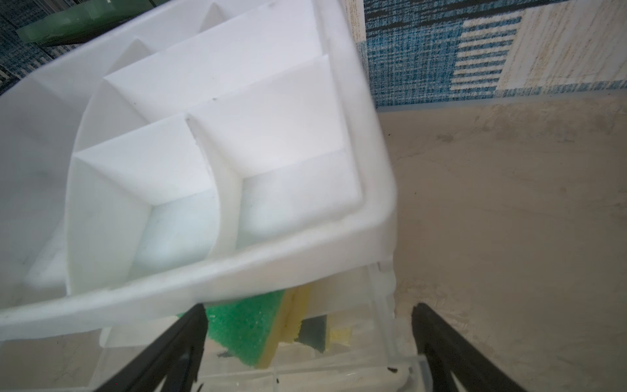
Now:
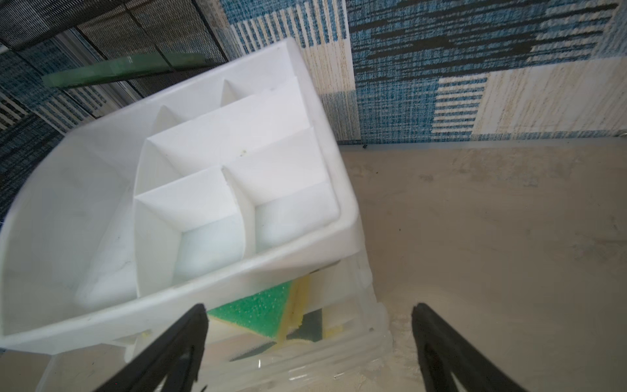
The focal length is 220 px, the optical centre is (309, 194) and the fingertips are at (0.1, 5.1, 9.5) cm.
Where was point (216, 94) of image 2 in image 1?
[199, 18]
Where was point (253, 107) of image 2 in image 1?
[242, 30]
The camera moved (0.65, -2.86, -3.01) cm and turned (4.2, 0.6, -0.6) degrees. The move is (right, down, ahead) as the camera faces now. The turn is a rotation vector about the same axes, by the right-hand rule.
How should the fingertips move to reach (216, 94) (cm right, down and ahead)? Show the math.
Same point in image 1: (199, 18)
Lens distortion: small
Without the rotation = (199, 18) rotated by (-4.2, -0.6, 0.6) degrees = (204, 41)
Parallax in y = 41 - 94 = -53 px
Pixels from centre = 41 - 194 = -153 px
Depth = (focal length * move down - pixels from centre * move ahead) / parallax = (220 * (-2.86) - (-153) * (-3.01)) / (-53) = (-629.2 - 460.53) / (-53) = -1089.73 / (-53) = 20.6 cm
Right of the camera ≈ -8.7 cm
Down from the camera ≈ -8.7 cm
Offset = (right, down, depth) - fingertips = (-8.7, -8.7, 20.6) - (0.1, 5.1, 9.5) = (-8.8, -13.8, 11.1) cm
Is that point where the fingertips would close? no
